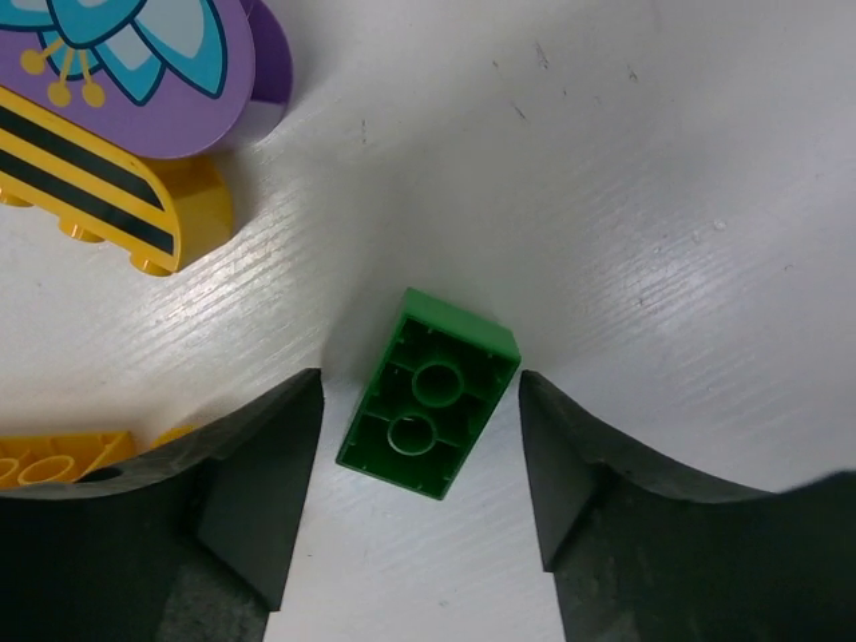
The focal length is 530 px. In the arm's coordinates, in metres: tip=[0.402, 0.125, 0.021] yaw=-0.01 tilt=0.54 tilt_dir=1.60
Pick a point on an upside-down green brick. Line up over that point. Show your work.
Upside-down green brick: at (428, 395)
Going straight down, the gripper lands at: (419, 384)
Gap right in the image ≈ 0.004 m
Gap up in the image ≈ 0.003 m
Image right, in the arm's axes = (cos(yaw), sin(yaw)) = (cos(-0.01), sin(-0.01)) = (1.000, -0.010)
Image up, in the arm's axes = (-sin(yaw), cos(yaw)) = (0.010, 1.000)
Move = gap right × image right + gap up × image up = 0.004 × (1.000, -0.010) + 0.003 × (0.010, 1.000) = (0.004, 0.003) m
Target = tip + move = (0.402, 0.125) + (0.004, 0.003) = (0.406, 0.128) m
Length of the move = √(0.004² + 0.003²) = 0.005 m
Lined up to begin with (within 0.02 m)? 0.005 < 0.02, so yes
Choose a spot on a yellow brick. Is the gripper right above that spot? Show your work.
Yellow brick: at (54, 462)
Going straight down, the gripper lands at: (419, 384)
Gap right in the image ≈ -0.104 m
Gap up in the image ≈ -0.021 m
Image right, in the arm's axes = (cos(yaw), sin(yaw)) = (cos(-0.01), sin(-0.01)) = (1.000, -0.010)
Image up, in the arm's axes = (-sin(yaw), cos(yaw)) = (0.010, 1.000)
Move = gap right × image right + gap up × image up = -0.104 × (1.000, -0.010) + (-0.021) × (0.010, 1.000) = (-0.104, -0.020) m
Target = tip + move = (0.402, 0.125) + (-0.104, -0.020) = (0.298, 0.105) m
Length of the move = √((-0.104)² + (-0.020)²) = 0.106 m
Lined up (within 0.02 m)? 0.106 ≥ 0.02, so no
